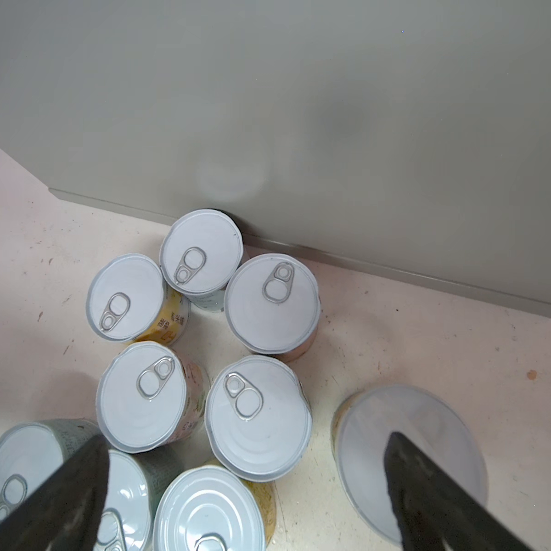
### the silver-lidded can at 257,416, width
Give it in cm.
around 7.2 centimeters

### What's the distance from my viewpoint to the silver-lidded can at 257,416 (cm)?
around 21.5 centimeters

### Compute the norm of the vector from the silver-lidded can at 257,416 to the wider can at 154,385. Give it in cm.
around 8.3 centimeters

